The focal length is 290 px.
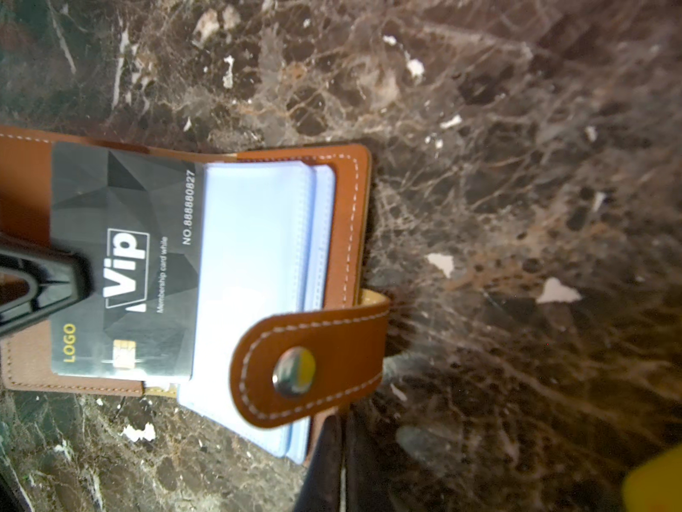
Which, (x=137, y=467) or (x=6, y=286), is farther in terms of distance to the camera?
(x=137, y=467)

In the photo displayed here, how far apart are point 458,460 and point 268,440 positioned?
6.4 cm

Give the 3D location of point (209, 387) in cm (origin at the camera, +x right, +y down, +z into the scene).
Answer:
(-5.2, 4.9, 11.3)

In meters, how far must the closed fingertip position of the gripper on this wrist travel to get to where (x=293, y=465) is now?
0.031

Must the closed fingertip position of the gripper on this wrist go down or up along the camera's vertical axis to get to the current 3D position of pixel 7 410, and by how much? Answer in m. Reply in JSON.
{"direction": "down", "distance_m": 0.074}

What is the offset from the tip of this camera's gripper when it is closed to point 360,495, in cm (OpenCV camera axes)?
(0.5, -0.6, -3.3)

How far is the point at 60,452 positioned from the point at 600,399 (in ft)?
1.026

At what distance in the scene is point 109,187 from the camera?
11.1 cm

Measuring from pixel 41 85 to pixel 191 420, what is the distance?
0.245 m

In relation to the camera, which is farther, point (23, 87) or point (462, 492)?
point (23, 87)

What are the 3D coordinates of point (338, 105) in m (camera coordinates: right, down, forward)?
(-0.001, -0.048, 0.099)

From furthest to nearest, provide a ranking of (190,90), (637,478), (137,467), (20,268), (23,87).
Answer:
(23,87), (137,467), (190,90), (20,268), (637,478)

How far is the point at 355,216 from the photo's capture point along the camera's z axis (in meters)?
0.089

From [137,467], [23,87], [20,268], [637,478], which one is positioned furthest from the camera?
[23,87]

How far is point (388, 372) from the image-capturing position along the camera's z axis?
9.0 centimetres

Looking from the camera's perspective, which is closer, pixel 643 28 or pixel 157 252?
pixel 643 28

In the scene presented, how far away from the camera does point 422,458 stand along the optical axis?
0.085 m

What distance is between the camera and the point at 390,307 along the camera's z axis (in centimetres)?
9.0

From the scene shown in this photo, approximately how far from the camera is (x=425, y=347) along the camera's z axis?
0.085 m

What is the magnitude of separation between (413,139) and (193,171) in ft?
0.274

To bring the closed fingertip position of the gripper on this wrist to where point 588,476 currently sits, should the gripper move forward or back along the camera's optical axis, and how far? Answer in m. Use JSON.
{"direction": "back", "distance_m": 0.025}

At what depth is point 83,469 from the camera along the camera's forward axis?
0.610 ft

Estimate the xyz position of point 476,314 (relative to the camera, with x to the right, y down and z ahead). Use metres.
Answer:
(0.037, 0.015, 0.079)

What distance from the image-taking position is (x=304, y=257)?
93 mm

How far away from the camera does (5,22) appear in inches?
9.32

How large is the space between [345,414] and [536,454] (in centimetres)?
5.2

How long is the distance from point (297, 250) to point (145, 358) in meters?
0.083
